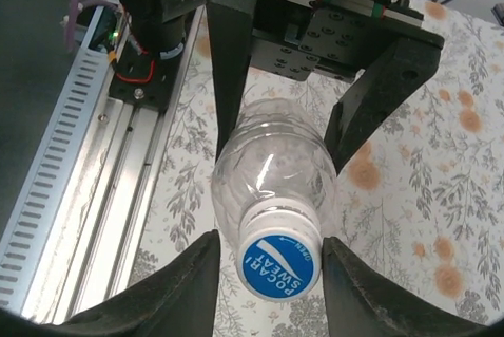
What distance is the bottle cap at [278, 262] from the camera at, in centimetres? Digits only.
14

